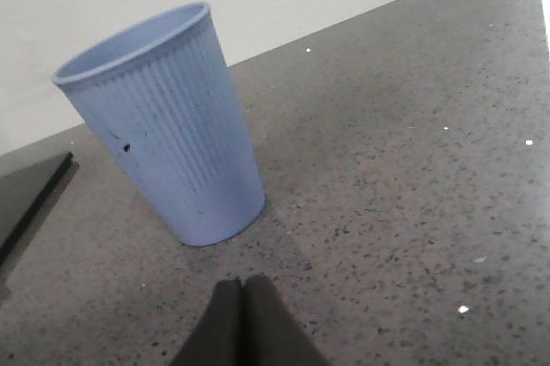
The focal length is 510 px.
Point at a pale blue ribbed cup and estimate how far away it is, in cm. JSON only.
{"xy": [166, 125], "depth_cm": 23.1}
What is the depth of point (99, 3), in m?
0.527
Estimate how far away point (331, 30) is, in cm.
50.9
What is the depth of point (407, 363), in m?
0.168
